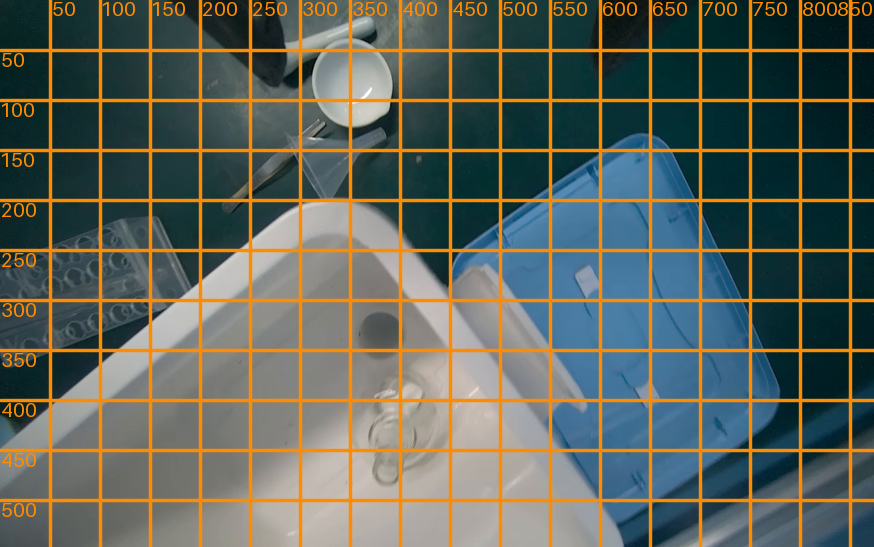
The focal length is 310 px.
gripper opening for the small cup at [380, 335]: 4.5cm.
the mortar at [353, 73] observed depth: 26.6cm.
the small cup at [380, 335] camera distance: 30.4cm.
